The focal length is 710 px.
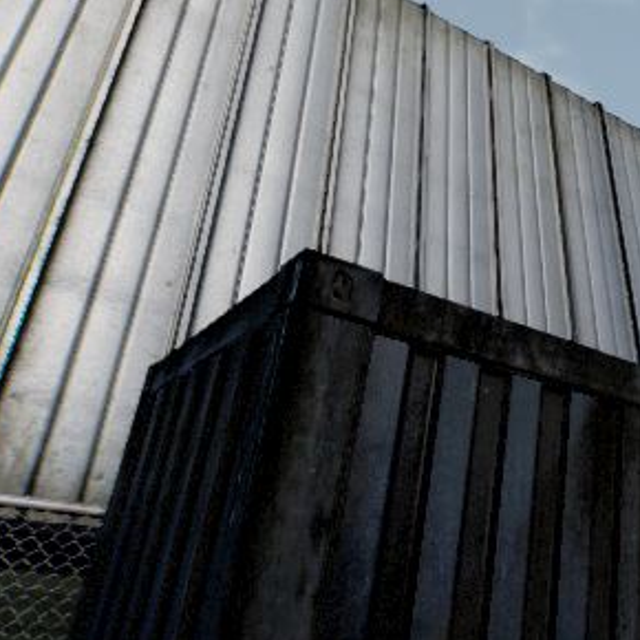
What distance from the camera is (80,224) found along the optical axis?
8.12m

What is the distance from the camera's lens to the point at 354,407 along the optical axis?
2290 mm

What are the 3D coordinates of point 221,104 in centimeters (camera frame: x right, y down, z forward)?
(-122, -283, 960)

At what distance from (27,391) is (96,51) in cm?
432

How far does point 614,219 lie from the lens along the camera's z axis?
12472 mm

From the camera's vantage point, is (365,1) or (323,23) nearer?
(323,23)

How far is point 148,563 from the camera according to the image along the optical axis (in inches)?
124

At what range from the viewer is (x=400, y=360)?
2448 mm

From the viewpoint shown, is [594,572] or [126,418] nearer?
[594,572]

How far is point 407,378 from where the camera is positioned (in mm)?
2452

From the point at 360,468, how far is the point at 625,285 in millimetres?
10883

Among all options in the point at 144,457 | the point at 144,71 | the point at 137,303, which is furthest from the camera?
the point at 144,71

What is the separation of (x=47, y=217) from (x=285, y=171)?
293cm

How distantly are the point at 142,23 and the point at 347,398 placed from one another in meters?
8.70

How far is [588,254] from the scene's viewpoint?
1167cm

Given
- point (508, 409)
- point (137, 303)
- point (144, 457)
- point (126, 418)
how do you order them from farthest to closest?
point (137, 303), point (126, 418), point (144, 457), point (508, 409)

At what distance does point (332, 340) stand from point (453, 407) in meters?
0.53

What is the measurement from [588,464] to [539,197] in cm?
986

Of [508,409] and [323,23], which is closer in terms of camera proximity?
[508,409]

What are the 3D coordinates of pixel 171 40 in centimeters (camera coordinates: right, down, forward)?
(-187, -367, 970)

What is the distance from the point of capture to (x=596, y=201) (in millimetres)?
12454

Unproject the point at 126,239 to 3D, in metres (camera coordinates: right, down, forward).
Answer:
(-2.01, -0.90, 8.26)

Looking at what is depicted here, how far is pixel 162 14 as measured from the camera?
9.82 meters
